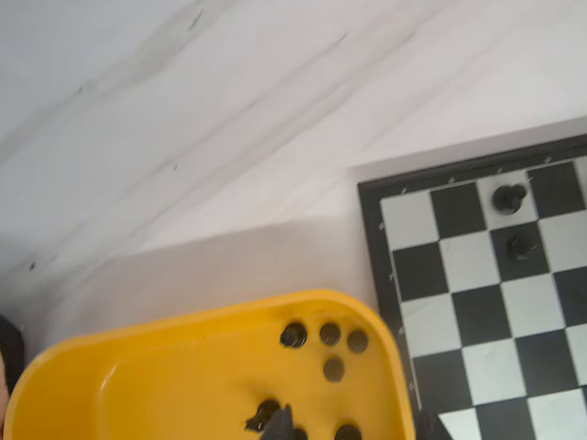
the point at (360, 30) further from lens than the point at (24, 187)
Write 1 for yes and 0 for no.
0
the point at (263, 437) further from lens than the point at (164, 361)
Write 1 for yes and 0 for no.
0
the point at (78, 50) further from lens than the point at (489, 115)
Write 1 for yes and 0 for no.
1
please estimate depth for the point at (177, 296)
(Unit: m)
0.317
